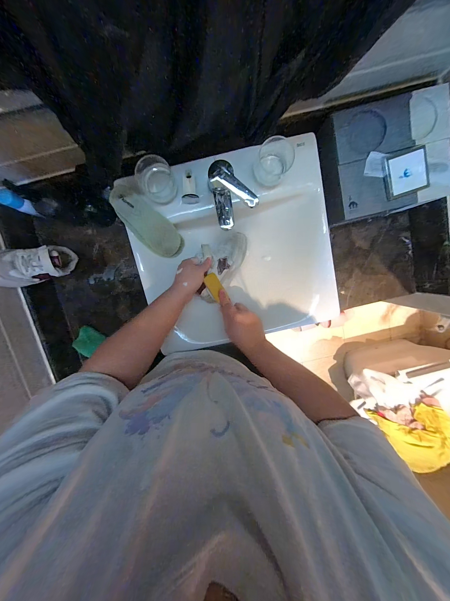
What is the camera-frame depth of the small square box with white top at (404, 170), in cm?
47.3
